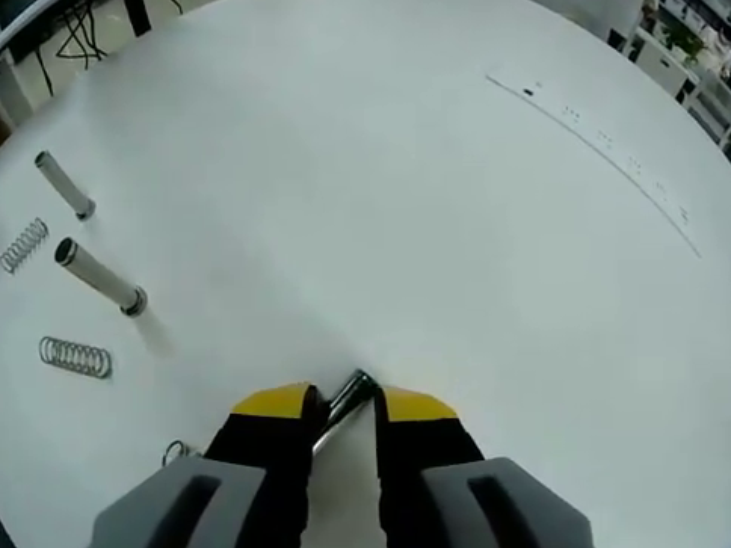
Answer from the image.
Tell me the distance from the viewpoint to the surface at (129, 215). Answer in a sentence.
Along the camera's viewing axis, the surface at (129, 215) is 156 millimetres out.
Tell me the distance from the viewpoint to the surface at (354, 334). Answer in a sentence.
Along the camera's viewing axis, the surface at (354, 334) is 141 millimetres out.
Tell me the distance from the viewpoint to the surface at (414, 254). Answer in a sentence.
Along the camera's viewing axis, the surface at (414, 254) is 160 millimetres out.
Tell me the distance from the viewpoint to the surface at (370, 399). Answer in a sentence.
Along the camera's viewing axis, the surface at (370, 399) is 128 millimetres out.
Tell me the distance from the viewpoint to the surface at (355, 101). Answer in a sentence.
Along the camera's viewing axis, the surface at (355, 101) is 212 millimetres out.
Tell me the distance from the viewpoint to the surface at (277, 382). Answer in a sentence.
Along the camera's viewing axis, the surface at (277, 382) is 129 millimetres out.
